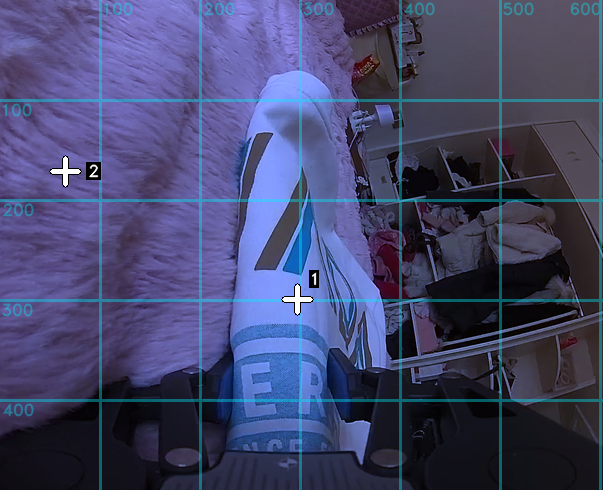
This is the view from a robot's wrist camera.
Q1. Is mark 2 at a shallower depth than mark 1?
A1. yes

